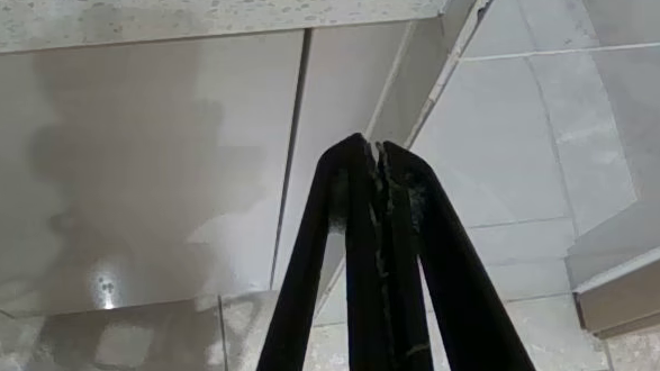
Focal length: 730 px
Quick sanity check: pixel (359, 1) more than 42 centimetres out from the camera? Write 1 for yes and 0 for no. 0
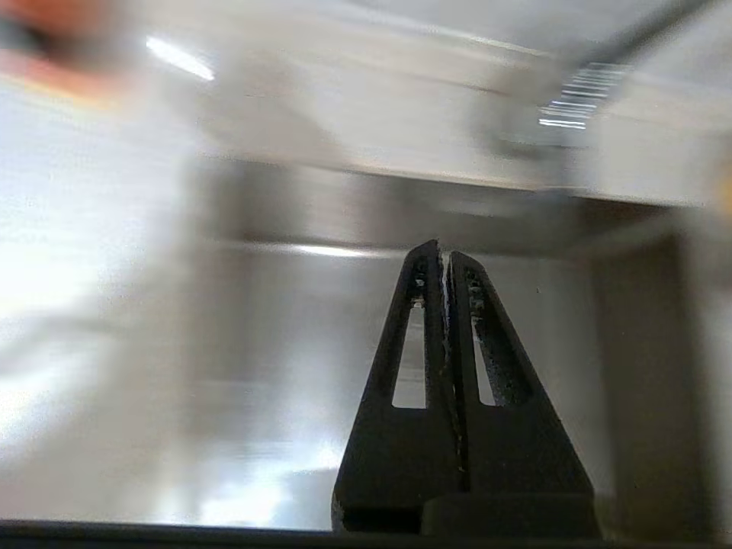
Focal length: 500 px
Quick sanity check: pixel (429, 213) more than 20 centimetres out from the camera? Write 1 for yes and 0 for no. 1
